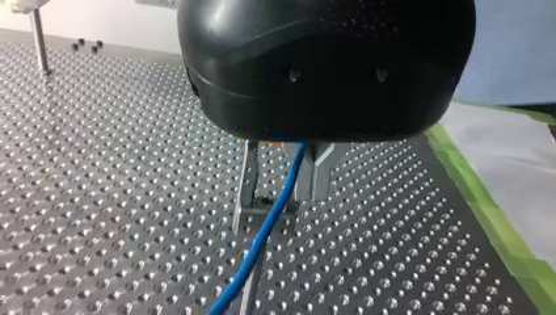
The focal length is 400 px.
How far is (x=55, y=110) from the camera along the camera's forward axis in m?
0.477

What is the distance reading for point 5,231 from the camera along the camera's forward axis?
31.2 centimetres

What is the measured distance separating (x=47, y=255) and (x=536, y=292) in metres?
0.413

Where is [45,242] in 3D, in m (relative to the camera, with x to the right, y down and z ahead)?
(-0.184, 0.056, 0.310)

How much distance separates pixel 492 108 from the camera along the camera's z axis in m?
0.783

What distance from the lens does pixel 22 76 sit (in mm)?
535

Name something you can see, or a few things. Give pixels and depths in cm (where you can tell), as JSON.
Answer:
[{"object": "blue cable", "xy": [262, 239]}, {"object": "thin post", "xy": [252, 289], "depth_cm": 23.7}]

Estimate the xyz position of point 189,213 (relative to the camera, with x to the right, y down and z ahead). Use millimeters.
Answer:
(-86, 40, 366)

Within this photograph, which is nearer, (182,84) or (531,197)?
(531,197)

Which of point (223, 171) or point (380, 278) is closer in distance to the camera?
point (380, 278)

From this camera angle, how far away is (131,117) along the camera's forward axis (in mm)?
497

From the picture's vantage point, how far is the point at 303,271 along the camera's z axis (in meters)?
0.332

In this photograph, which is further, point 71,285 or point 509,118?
point 509,118

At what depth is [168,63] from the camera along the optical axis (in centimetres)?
66.6

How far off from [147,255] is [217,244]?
0.184 feet

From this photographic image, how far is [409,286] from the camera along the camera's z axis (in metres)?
0.341

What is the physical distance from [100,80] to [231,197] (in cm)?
31.0

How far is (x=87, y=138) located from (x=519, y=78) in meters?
0.825
